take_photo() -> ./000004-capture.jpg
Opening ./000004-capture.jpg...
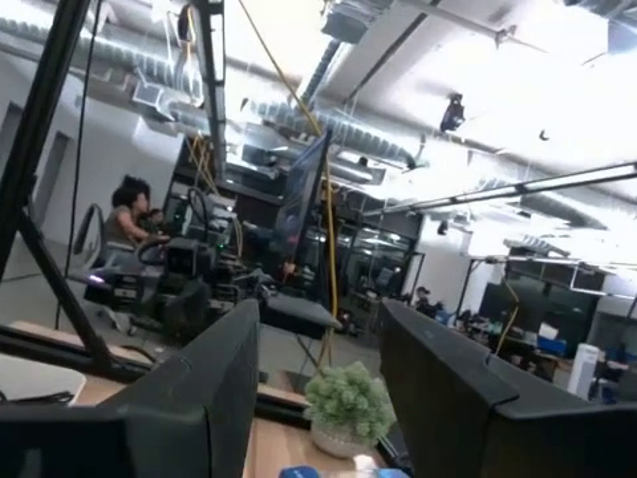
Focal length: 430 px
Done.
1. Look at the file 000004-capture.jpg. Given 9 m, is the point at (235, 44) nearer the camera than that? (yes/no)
Yes
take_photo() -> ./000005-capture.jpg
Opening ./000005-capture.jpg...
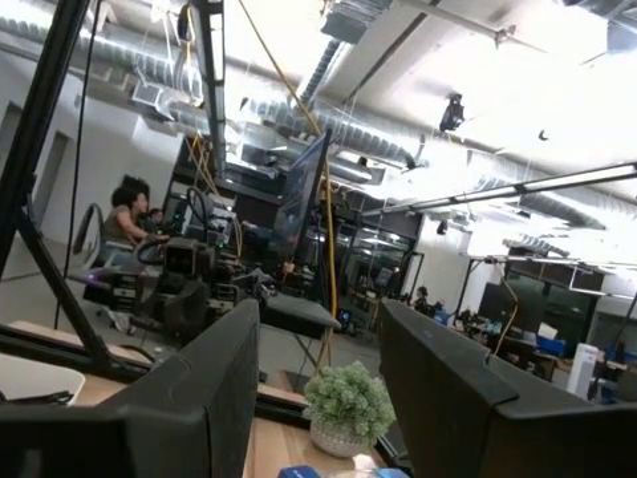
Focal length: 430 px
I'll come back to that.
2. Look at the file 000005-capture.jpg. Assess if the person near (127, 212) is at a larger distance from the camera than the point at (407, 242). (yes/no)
No
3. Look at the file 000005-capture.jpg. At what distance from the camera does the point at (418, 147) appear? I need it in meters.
4.57
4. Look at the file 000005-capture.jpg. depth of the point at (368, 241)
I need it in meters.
5.21
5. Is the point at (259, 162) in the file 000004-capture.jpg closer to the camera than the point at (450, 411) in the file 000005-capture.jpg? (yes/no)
No
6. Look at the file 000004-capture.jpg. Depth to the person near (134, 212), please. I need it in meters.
3.58
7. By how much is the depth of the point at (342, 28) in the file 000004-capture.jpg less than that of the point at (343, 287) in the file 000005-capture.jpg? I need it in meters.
2.14
